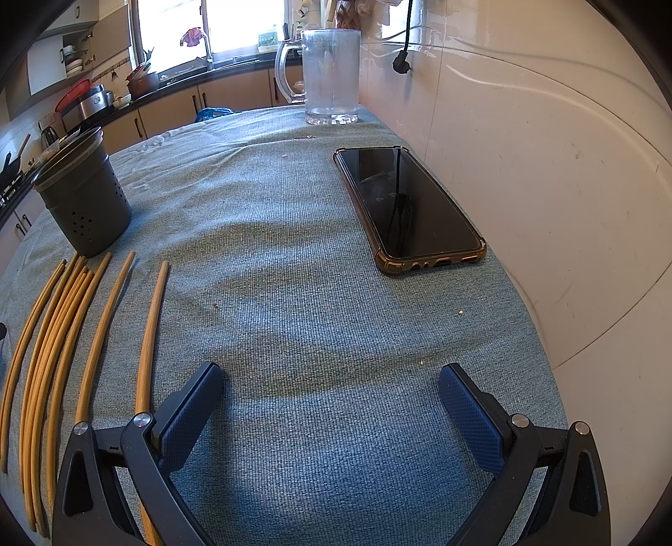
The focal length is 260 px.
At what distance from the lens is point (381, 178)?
0.659 feet

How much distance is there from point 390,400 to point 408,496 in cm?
4.6

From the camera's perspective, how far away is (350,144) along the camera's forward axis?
10.34 inches

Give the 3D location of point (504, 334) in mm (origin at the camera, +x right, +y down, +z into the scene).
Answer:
(99, 26, 122)

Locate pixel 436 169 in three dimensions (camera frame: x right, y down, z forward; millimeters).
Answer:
(204, -235, 431)

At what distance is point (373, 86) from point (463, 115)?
470mm

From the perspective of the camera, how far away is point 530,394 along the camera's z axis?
0.10 m

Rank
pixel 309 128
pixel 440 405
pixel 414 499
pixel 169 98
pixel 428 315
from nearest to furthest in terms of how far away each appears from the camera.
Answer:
pixel 414 499
pixel 440 405
pixel 428 315
pixel 309 128
pixel 169 98

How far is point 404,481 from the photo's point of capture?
0.08m

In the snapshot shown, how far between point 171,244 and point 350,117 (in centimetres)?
30.1

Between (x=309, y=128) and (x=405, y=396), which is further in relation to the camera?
(x=309, y=128)

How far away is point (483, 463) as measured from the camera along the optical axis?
0.06 metres

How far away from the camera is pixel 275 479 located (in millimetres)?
83

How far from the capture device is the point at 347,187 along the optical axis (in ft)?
0.66

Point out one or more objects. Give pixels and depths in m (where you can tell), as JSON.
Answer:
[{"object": "wall", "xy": [525, 168], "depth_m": 0.220}, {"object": "clear glass mug", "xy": [328, 76]}, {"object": "brown case", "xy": [408, 206], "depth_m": 0.177}]

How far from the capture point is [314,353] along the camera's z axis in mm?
120

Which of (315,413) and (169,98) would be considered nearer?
(315,413)

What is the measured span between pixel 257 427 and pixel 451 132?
0.47m
